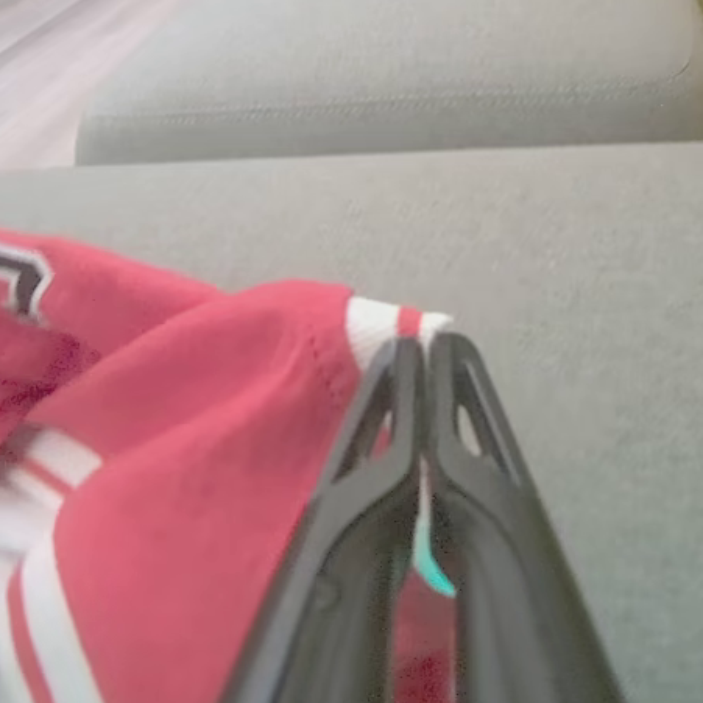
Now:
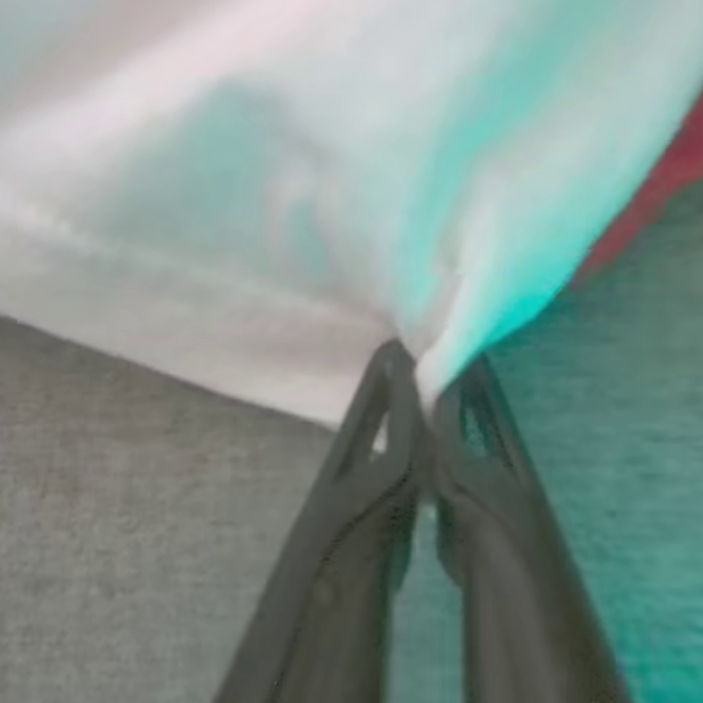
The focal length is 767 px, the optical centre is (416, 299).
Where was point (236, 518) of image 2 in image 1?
out of view
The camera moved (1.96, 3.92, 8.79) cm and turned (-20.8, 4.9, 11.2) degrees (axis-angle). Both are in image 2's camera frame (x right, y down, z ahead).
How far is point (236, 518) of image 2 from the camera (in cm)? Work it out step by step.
Same point in image 1: out of view, so can't triangulate
Estimated depth ~ 10.9 cm
